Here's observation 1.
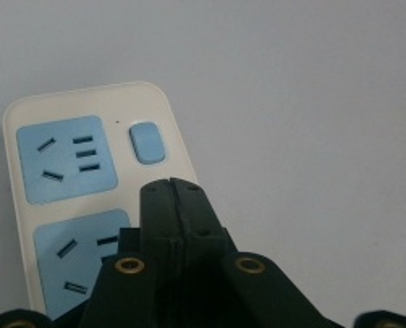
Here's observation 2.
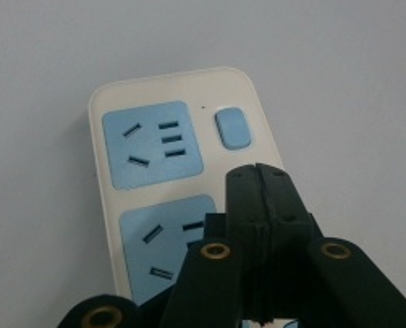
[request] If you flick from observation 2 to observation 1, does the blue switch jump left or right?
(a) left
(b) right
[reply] a
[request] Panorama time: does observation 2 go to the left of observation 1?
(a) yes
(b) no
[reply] a
